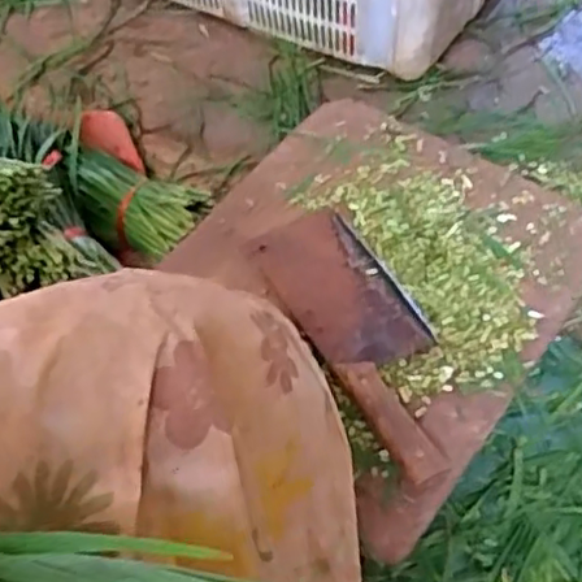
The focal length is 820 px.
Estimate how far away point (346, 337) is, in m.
0.692
